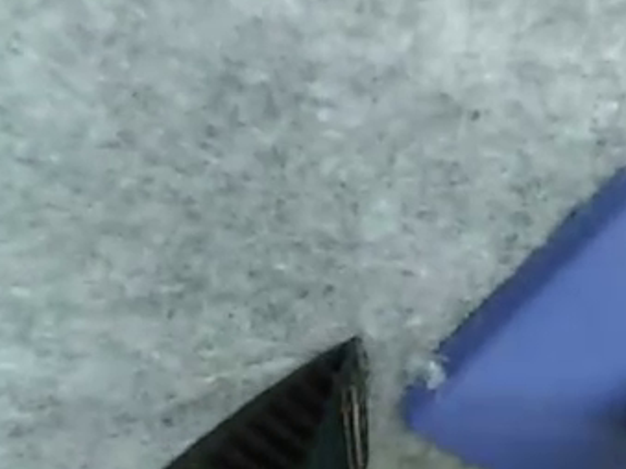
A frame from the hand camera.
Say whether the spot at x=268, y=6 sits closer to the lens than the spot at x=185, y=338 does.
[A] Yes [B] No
A

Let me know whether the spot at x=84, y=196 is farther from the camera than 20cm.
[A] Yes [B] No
B

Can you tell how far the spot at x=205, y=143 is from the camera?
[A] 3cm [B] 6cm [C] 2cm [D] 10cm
D

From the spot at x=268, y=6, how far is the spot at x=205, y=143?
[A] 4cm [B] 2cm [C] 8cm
B

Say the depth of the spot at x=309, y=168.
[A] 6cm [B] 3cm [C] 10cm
C

